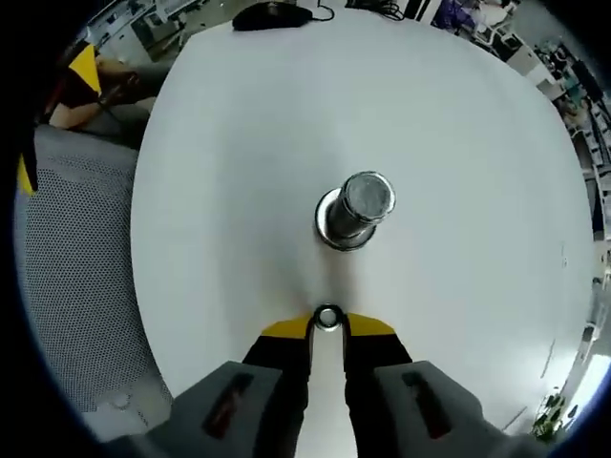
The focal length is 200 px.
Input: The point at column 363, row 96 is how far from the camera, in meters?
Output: It's 0.146m away.
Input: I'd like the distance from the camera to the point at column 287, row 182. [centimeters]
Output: About 13.3cm from the camera.
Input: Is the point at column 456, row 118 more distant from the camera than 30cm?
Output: no
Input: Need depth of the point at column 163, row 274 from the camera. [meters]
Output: The depth is 0.120m.
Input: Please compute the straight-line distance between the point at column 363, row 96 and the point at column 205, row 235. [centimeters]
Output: That's roughly 16.9cm.
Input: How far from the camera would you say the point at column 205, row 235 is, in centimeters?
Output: It's about 12.6cm away.
